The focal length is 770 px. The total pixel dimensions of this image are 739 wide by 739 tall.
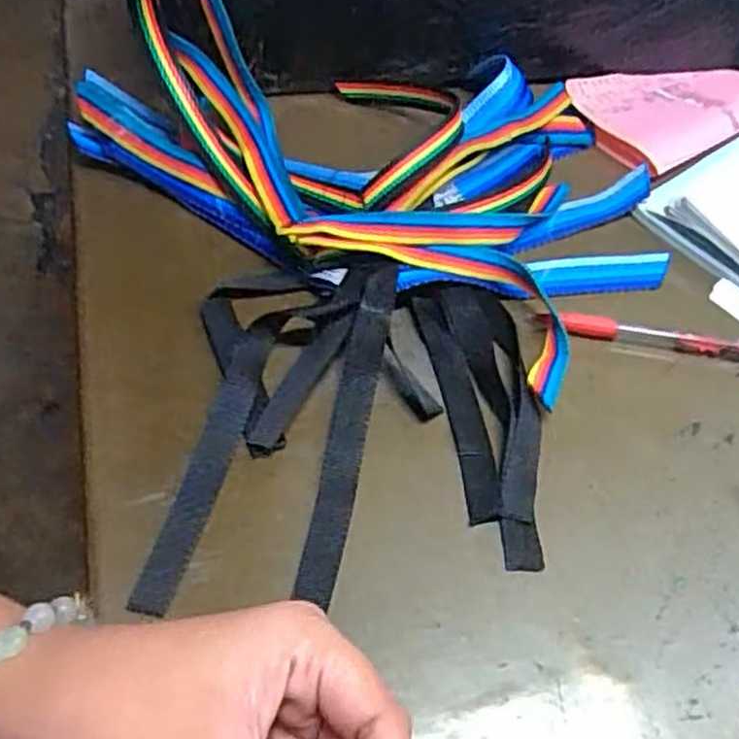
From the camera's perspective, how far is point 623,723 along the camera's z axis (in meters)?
0.290

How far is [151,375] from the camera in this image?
15.18 inches

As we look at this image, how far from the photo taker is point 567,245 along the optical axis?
0.446 metres

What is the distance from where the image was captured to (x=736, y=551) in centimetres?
33.3

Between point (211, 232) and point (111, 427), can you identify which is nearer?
point (111, 427)

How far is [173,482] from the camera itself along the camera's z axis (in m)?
0.351

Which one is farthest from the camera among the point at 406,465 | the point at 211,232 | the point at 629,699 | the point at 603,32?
the point at 603,32

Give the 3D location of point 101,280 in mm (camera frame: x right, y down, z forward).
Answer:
(-142, -48, 430)

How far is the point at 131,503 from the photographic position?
345 millimetres

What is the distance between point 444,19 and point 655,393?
0.948 ft

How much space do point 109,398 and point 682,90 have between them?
1.463 ft

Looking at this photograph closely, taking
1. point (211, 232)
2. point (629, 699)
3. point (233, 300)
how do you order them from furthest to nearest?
point (211, 232) → point (233, 300) → point (629, 699)

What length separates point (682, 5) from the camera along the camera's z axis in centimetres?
50.9

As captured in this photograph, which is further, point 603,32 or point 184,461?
point 603,32

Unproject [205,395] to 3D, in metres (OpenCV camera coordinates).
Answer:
(-0.078, 0.013, 0.380)

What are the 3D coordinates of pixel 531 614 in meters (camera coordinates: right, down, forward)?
(0.068, 0.102, 0.315)

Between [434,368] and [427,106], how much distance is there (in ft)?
0.701

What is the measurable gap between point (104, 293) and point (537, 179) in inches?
9.97

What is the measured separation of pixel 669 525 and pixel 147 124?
1.249 ft

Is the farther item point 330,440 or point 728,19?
point 728,19

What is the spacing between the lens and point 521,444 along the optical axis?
1.181ft

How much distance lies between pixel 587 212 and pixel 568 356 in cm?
12.8

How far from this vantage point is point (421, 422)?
1.219 ft
